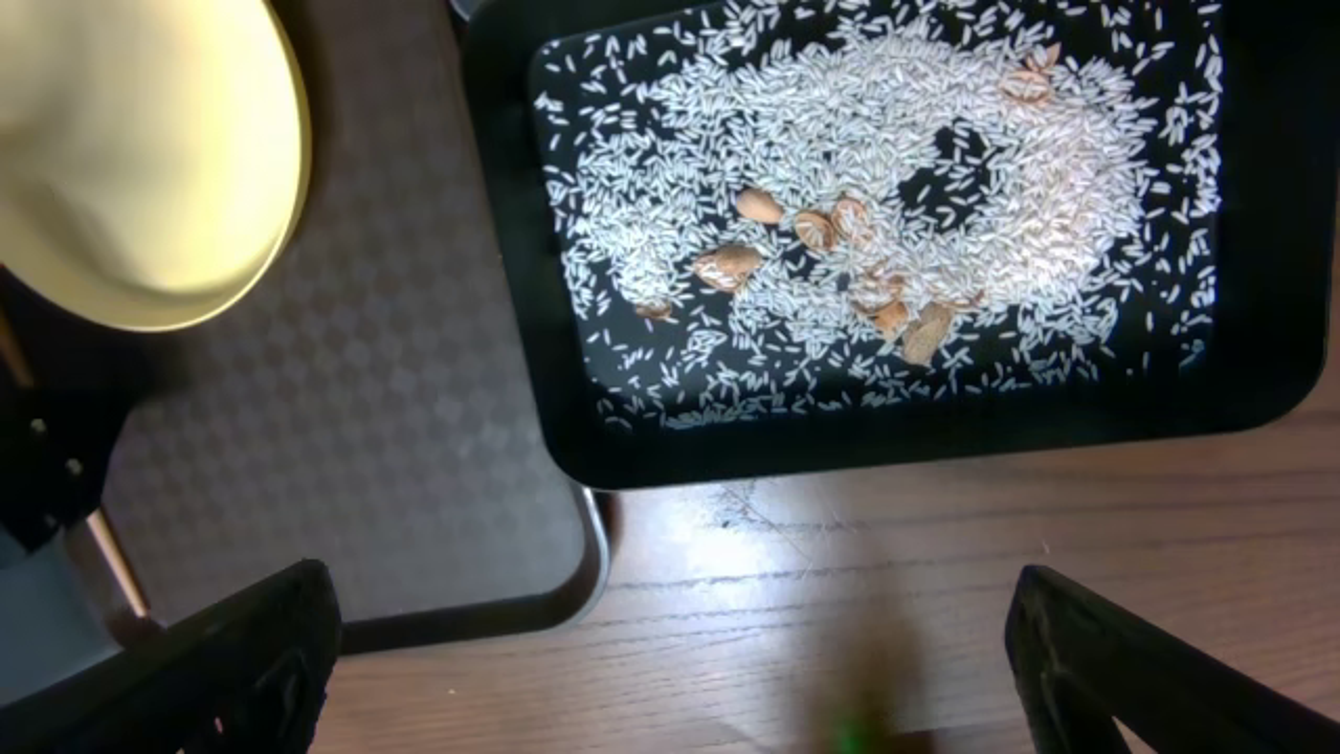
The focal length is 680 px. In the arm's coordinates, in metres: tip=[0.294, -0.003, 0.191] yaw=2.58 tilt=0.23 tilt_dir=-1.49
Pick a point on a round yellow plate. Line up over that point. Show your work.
Round yellow plate: at (155, 126)
Where the gripper would land: (732, 342)
Offset right in the image ~ -0.258 m
Offset up in the image ~ 0.089 m
Image right, in the arm's axes = (cos(yaw), sin(yaw)) = (cos(2.58), sin(2.58)) = (-0.846, 0.533)
Image up, in the arm's axes = (-sin(yaw), cos(yaw)) = (-0.533, -0.846)
Move = offset right * image right + offset up * image up = -0.258 * (-0.846, 0.533) + 0.089 * (-0.533, -0.846) = (0.171, -0.213) m
New position = tip + move = (0.294, -0.003) + (0.171, -0.213) = (0.465, -0.216) m
Length of the move = sqrt(0.171**2 + (-0.213)**2) = 0.273 m
Lined up before the move (within 0.02 m)? 0.273 >= 0.02, so no
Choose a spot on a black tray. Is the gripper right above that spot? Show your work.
Black tray: at (1248, 384)
Where the gripper would land: (732, 342)
Offset right in the image ~ 0.192 m
Offset up in the image ~ -0.007 m
Image right, in the arm's axes = (cos(yaw), sin(yaw)) = (cos(2.58), sin(2.58)) = (-0.846, 0.533)
Image up, in the arm's axes = (-sin(yaw), cos(yaw)) = (-0.533, -0.846)
Move = offset right * image right + offset up * image up = 0.192 * (-0.846, 0.533) + (-0.007) * (-0.533, -0.846) = (-0.159, 0.108) m
New position = tip + move = (0.294, -0.003) + (-0.159, 0.108) = (0.135, 0.105) m
Length of the move = sqrt((-0.159)**2 + 0.108**2) = 0.192 m
Lined up (within 0.02 m)? 0.192 >= 0.02, so no
